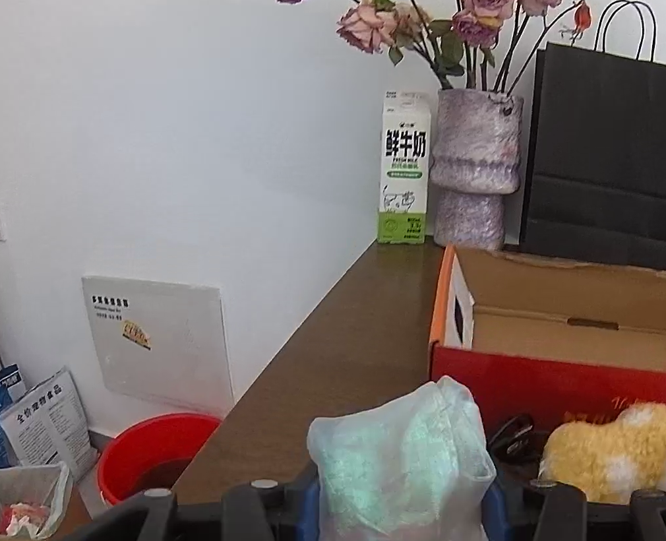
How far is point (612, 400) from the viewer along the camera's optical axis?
0.264 m

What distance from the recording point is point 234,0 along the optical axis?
822 millimetres

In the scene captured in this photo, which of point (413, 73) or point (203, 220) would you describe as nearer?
point (413, 73)

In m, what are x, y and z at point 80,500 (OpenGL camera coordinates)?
(-0.544, -0.445, -0.848)

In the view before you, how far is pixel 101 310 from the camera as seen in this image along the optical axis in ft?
3.796

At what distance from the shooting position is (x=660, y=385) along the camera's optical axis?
0.823ft

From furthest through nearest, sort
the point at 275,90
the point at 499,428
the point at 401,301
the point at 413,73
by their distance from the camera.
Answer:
the point at 275,90
the point at 413,73
the point at 401,301
the point at 499,428

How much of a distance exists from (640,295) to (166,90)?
2.969 ft

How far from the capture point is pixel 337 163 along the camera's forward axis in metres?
0.860

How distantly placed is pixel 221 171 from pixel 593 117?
2.181ft

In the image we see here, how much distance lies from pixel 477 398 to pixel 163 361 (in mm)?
996

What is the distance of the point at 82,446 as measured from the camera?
128.9 centimetres

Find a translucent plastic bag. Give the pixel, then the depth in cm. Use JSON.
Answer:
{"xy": [400, 481], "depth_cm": 11.4}

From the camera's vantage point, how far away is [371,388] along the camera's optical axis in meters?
0.378

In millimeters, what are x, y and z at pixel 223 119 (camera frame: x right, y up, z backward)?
(-213, 290, -902)

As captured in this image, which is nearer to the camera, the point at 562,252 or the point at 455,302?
the point at 455,302

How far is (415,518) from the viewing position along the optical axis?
0.110 m

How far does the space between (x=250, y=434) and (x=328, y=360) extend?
0.116 meters
